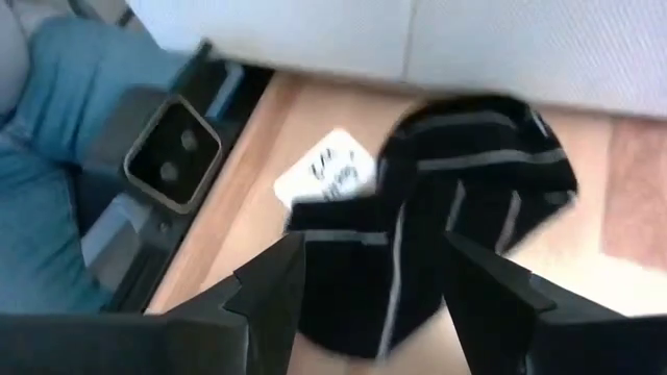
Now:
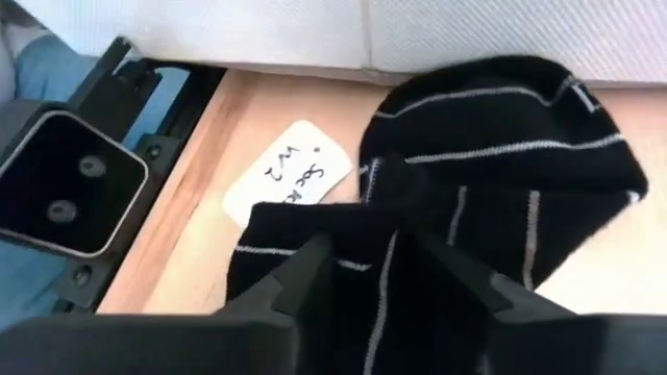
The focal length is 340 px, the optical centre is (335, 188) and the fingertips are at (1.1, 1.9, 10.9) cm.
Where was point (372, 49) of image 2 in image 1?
[408, 67]
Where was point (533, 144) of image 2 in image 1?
[508, 159]
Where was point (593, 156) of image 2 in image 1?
[546, 168]
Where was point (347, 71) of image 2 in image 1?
[382, 82]
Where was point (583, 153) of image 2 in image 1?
[540, 166]
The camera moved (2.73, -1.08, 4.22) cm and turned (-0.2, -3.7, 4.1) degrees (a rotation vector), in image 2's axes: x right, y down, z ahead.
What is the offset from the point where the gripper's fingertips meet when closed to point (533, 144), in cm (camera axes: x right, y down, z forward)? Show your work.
Match in image 1: (508, 159)
Lens distortion: small
Without the rotation = (508, 159) rotated by (0.2, 3.7, -4.1) degrees = (534, 143)
Shift in x = 534 - 533 = 1 px, too small to triangulate
Estimated depth: about 10.0 cm
Right of the camera = (x - centre x) * depth / focal length = (533 - 335) * 10.0 / 340 = 5.8 cm
Down from the camera = (y - centre y) * depth / focal length = (144 - 188) * 10.0 / 340 = -1.3 cm
From the fingertips = (right, down, depth) - fingertips = (5.8, -1.3, 10.0) - (1.1, 1.9, 10.9) = (4.7, -3.2, -0.9) cm
Between the fingers? no
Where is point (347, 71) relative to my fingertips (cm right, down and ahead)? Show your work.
Match in image 1: (382, 82)
Lens distortion: small
Without the rotation = (382, 82) rotated by (0.2, 3.7, -4.1) degrees = (397, 76)
Shift in x = 397 - 347 = 50 px
Pixels from centre = 397 - 335 = 62 px
Depth = (focal length * move right - pixels from centre * move ahead) / shift = (340 * 2.73 - 62 * 4.22) / 50 = (928.2 - 261.64) / 50 = 666.56 / 50 = 13.3 cm
Right of the camera = (x - centre x) * depth / focal length = (347 - 335) * 13.3 / 340 = 0.5 cm
Down from the camera = (y - centre y) * depth / focal length = (71 - 188) * 13.3 / 340 = -4.6 cm
From the fingertips = (right, down, depth) - fingertips = (0.5, -4.6, 13.3) - (1.1, 1.9, 10.9) = (-0.6, -6.5, 2.4) cm
Between the fingers? no
